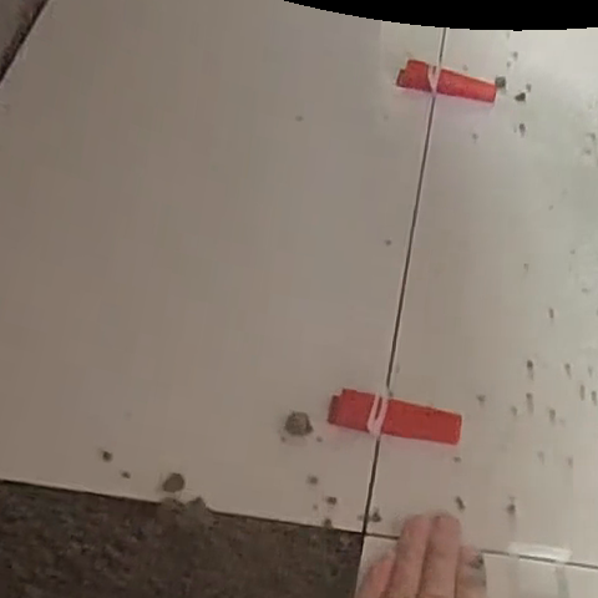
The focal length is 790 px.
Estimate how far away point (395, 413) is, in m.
0.513
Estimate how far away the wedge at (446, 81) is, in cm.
67.5
